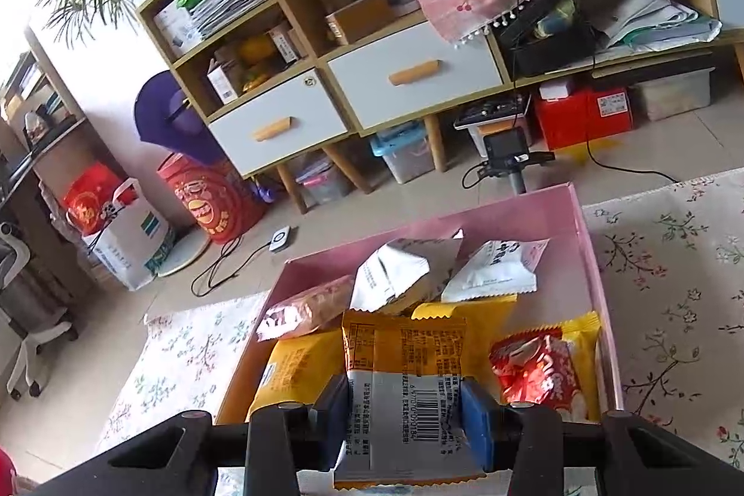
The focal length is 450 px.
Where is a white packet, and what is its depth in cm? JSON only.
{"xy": [405, 271], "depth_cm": 28.9}
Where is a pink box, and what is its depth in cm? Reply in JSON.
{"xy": [569, 274], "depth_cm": 29.7}
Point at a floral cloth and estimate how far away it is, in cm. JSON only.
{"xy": [741, 282], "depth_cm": 22.9}
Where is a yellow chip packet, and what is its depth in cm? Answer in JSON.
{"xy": [299, 368], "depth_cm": 28.0}
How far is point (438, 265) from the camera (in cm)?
29.3
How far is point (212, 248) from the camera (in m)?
1.473
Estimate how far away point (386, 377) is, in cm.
13.4
